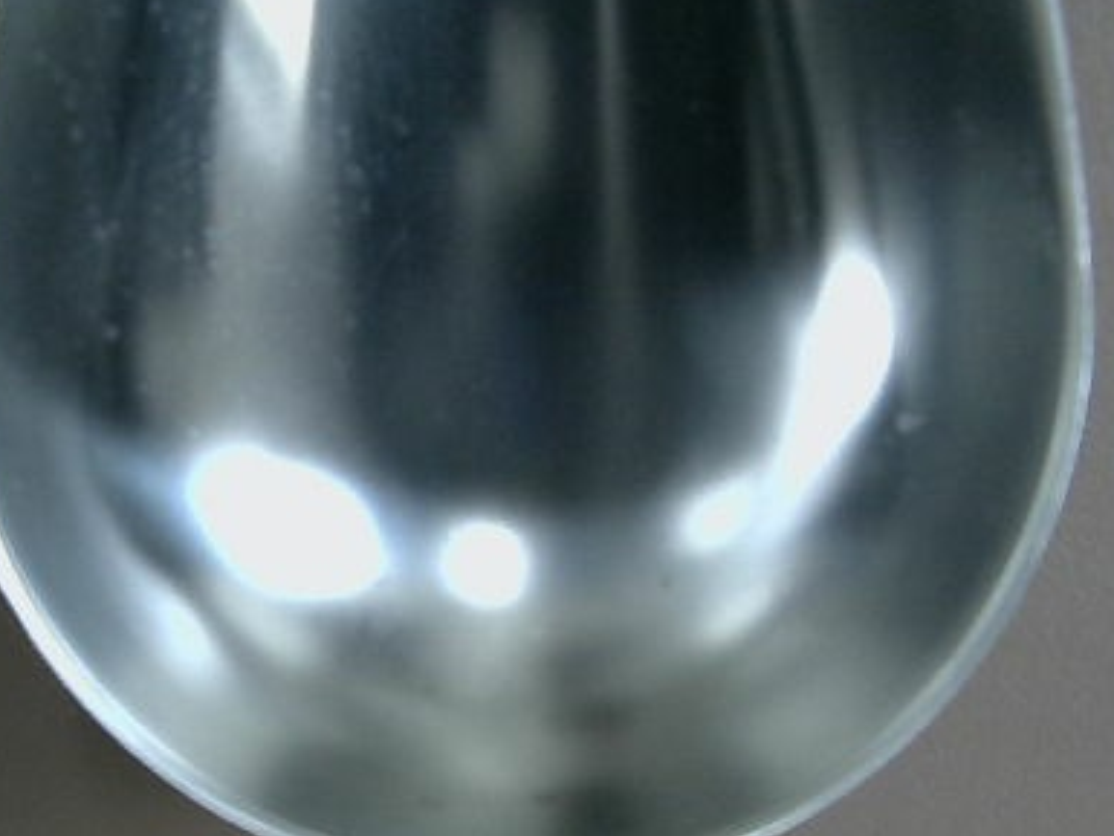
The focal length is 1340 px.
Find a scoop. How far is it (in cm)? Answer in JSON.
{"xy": [516, 348], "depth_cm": 14.0}
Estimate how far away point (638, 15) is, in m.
0.136
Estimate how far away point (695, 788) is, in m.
0.126
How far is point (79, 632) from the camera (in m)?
0.128
